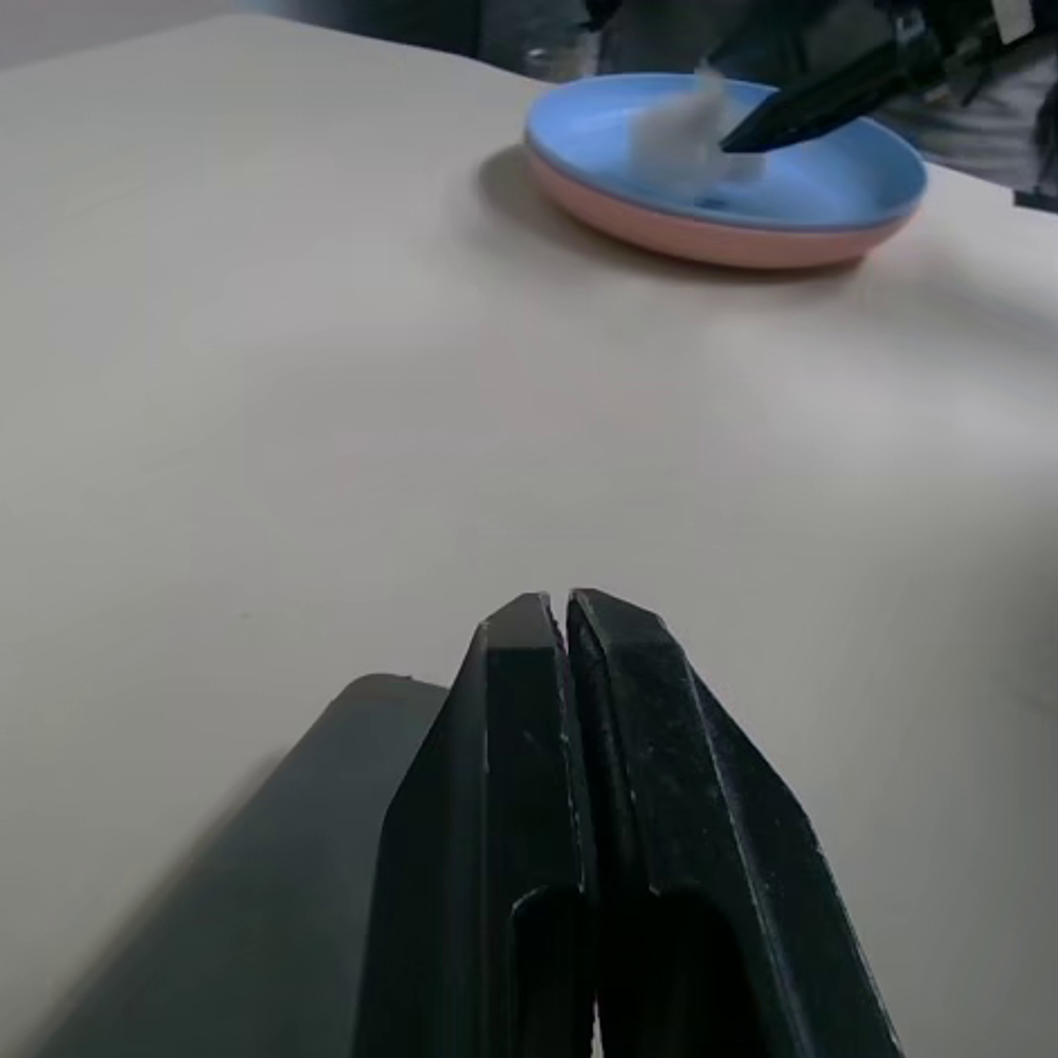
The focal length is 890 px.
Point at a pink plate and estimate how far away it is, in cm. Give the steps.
Position in the image: (686, 236)
Opposite edges: (544, 192), (871, 251)
Size in pixels = √((871 − 544)² + (251 − 192)²) = 332 px
Actual size ≈ 14.3 cm
Distance from the camera = focal length × actual size ÷ size in pixels = 890 × 14.3 ÷ 332 = 38.3 cm
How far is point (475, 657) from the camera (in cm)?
7.9
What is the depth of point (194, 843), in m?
0.16
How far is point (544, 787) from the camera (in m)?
0.06
